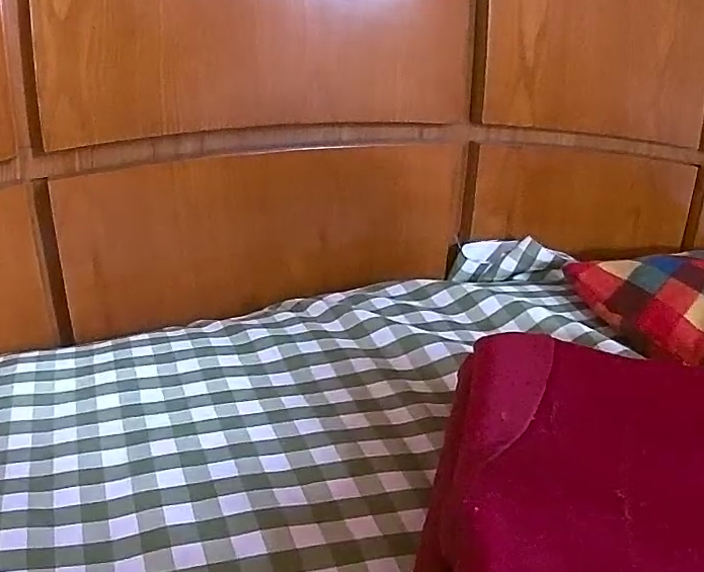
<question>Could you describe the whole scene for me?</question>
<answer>A surface like a bed is covered with a green and white checked cloth, against a wall of brown wooden panels. A dark red folded fabric lies in the lower right, with part of a colourful checked cushion behind it.</answer>
<question>Which one's further back, the spot at pixel (531, 194) or the point at (626, 524)?</question>
<answer>the spot at pixel (531, 194)</answer>
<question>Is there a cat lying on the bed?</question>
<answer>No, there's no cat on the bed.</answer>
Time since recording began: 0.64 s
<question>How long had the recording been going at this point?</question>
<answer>0.64 s</answer>
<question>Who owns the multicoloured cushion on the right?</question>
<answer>The photo can't tell me who owns it.</answer>
<question>If you stretched a string from the spot at pixel (677, 22) straight to the point at (626, 524), how long would it be?</question>
<answer>~64.0 cm</answer>
